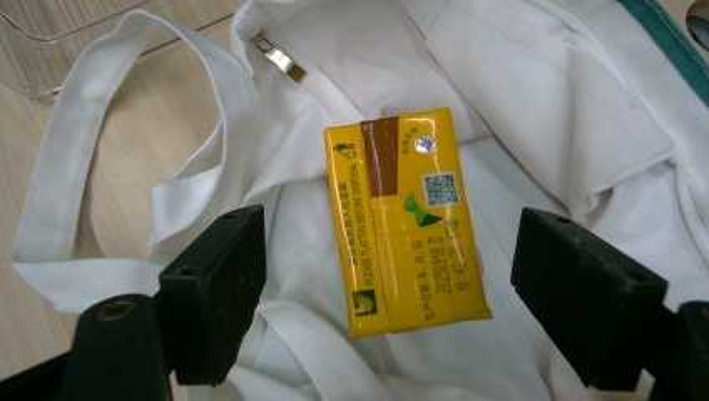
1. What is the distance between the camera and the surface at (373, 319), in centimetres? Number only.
10.1
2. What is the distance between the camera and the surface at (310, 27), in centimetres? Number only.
21.0
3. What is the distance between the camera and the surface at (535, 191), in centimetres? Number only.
22.2
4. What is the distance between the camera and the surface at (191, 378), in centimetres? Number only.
7.0
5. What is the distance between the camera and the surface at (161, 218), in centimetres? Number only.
15.9
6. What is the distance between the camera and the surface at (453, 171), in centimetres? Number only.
10.8
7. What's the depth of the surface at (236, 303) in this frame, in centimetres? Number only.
8.0
